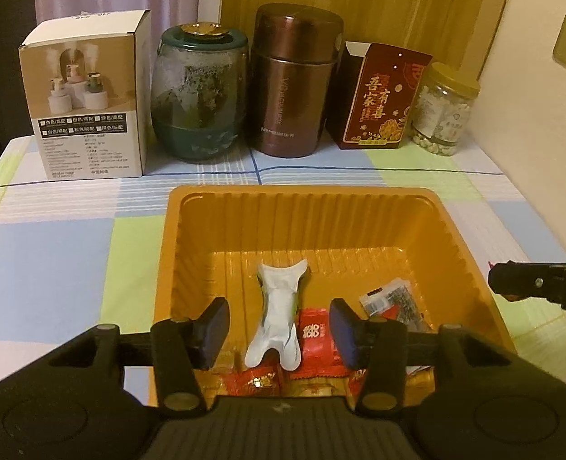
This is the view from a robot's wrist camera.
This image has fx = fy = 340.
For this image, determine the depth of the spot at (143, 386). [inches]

The spot at (143, 386) sits about 9.0in away.

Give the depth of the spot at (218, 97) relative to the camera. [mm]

The camera is 360mm from the spot at (218, 97).

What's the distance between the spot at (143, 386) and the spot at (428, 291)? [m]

My estimate is 0.280m.

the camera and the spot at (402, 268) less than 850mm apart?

Yes.

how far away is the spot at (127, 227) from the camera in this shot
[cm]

Estimated at 33.2cm.

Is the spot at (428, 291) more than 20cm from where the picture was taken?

Yes.

